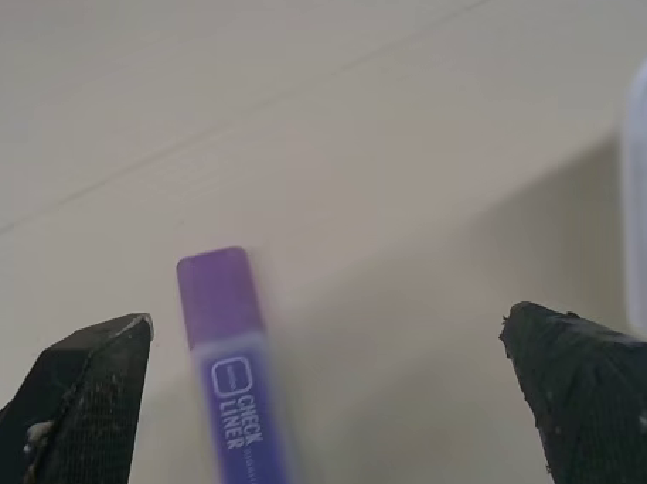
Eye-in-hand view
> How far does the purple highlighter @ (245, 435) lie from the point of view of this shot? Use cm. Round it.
roughly 17 centimetres
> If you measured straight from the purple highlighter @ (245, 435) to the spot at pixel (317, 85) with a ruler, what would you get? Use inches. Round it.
roughly 7 inches
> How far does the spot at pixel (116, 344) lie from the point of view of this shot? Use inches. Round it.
roughly 3 inches
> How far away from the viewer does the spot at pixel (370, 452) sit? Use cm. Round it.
roughly 17 centimetres
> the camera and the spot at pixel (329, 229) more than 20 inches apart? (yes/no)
no
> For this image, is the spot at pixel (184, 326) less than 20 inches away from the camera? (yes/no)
yes
